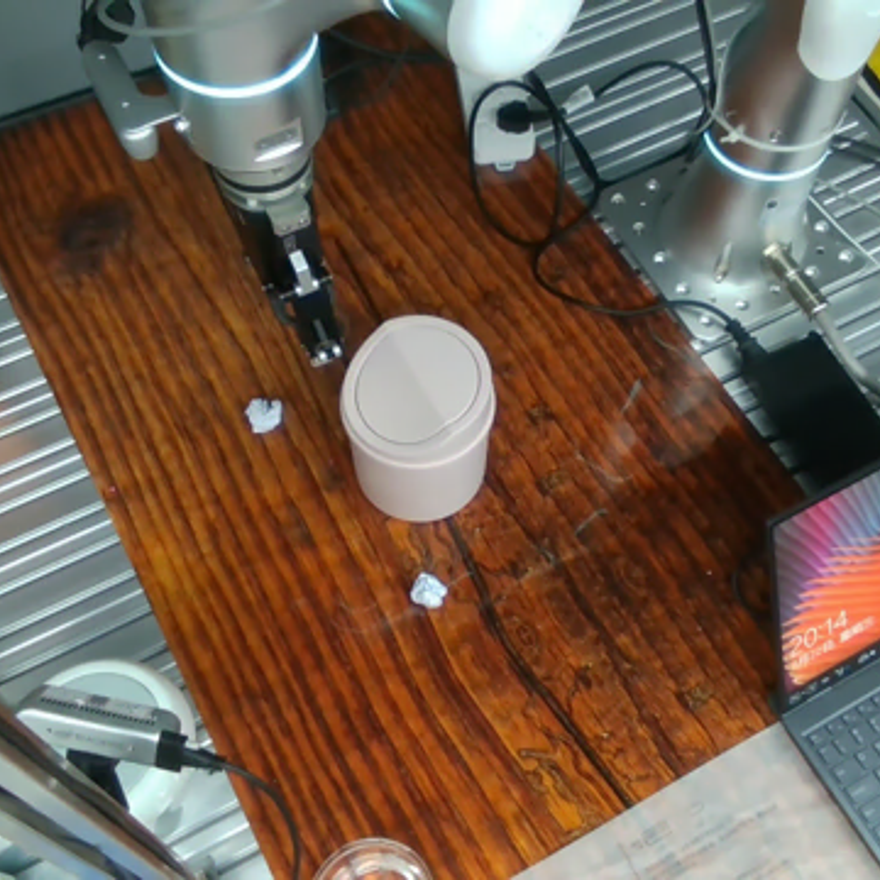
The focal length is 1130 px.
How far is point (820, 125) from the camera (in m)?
1.027
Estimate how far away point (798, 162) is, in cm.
106.5
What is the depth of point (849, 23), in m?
0.903
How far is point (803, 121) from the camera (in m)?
1.013
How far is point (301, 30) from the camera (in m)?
0.672
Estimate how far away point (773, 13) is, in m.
0.937
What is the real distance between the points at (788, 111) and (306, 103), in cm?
48.5
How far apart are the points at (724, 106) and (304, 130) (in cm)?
47.6
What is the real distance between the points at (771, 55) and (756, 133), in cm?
8.6
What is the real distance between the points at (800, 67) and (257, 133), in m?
0.496
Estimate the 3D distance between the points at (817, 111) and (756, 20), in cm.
10.0
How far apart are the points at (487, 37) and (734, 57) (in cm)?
46.7
